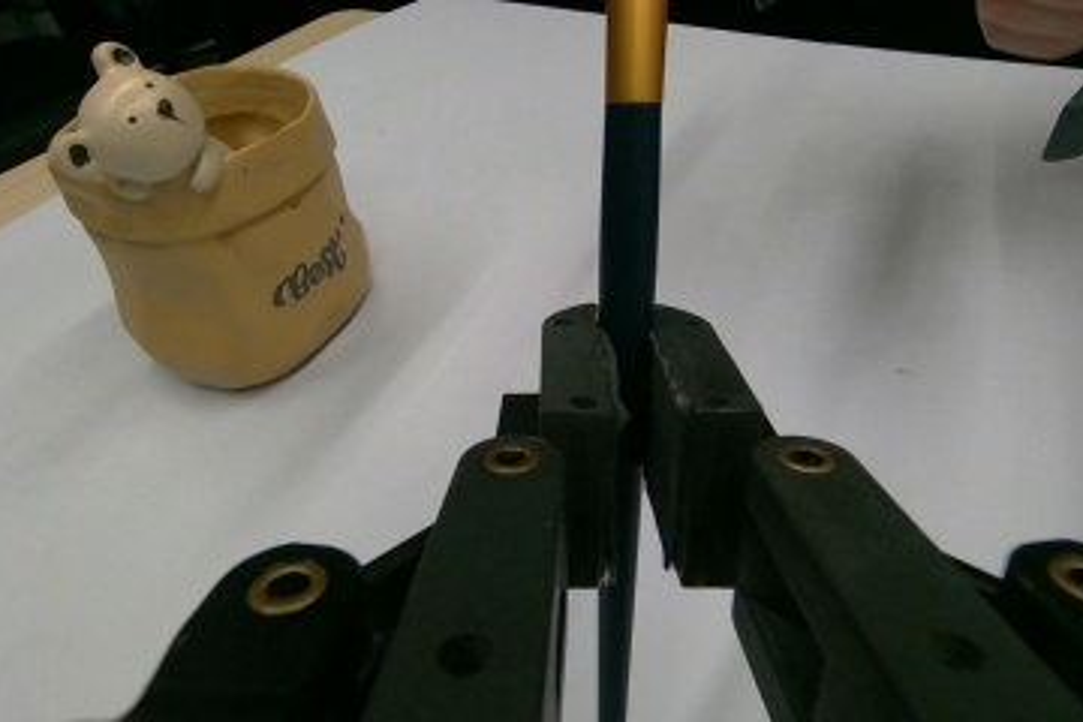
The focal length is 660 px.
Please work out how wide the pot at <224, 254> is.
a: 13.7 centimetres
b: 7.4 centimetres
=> b: 7.4 centimetres
